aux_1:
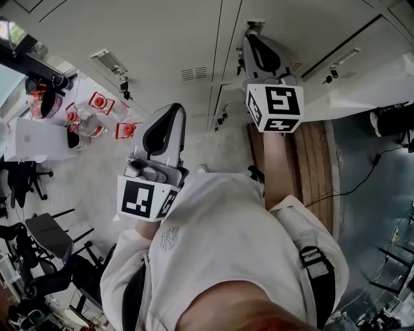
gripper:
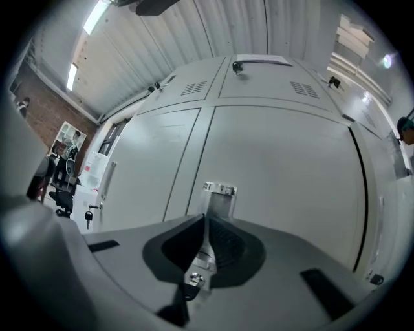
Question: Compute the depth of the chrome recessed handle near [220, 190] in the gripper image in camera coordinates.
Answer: Somewhere near 0.123 m.

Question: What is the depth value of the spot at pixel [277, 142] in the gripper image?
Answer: Depth: 0.117 m.

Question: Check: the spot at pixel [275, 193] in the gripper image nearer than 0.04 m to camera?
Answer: no

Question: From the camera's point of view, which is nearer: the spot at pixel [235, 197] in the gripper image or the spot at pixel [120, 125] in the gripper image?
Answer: The spot at pixel [235, 197] in the gripper image is in front.

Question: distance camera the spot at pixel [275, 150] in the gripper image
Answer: Maybe 0.114 m.

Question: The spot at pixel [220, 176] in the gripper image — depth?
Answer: I'd estimate 0.122 m.

